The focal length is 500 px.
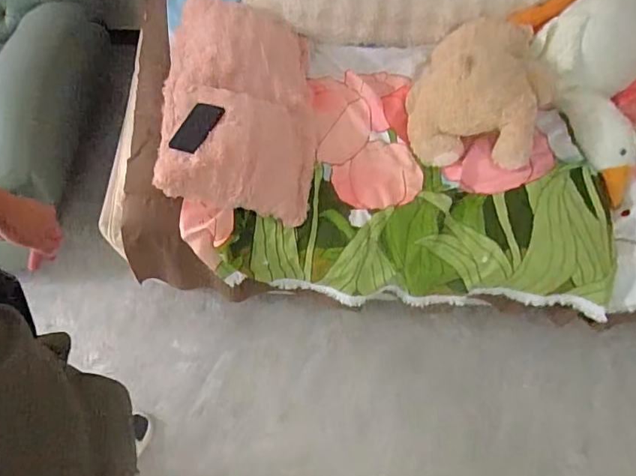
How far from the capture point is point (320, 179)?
1.410m

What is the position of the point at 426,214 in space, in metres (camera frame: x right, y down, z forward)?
(0.268, -0.061, 1.379)

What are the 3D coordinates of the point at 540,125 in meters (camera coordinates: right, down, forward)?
(0.600, -0.315, 1.537)

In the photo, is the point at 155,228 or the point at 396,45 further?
the point at 396,45

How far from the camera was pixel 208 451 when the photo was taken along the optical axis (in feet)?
4.696

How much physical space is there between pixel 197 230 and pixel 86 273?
613 millimetres

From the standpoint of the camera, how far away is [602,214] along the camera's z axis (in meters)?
1.498

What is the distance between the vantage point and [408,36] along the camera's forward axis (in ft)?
5.247

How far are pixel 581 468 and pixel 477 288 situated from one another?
0.548 m

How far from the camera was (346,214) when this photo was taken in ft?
4.541

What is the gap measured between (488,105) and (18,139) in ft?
5.033

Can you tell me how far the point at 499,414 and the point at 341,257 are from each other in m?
0.646

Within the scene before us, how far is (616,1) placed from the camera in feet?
4.674

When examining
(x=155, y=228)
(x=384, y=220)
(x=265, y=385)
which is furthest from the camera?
(x=265, y=385)

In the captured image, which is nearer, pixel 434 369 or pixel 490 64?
pixel 490 64

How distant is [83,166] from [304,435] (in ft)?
4.042

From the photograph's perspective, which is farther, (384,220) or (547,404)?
(547,404)

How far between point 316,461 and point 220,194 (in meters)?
0.809

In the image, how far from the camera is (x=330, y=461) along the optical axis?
1447mm

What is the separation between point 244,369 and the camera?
152.6 centimetres

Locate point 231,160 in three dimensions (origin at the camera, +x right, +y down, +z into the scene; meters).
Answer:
(-0.220, -0.193, 1.217)

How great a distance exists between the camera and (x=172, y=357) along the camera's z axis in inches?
60.39

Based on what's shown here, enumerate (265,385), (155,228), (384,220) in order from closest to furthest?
(155,228)
(384,220)
(265,385)
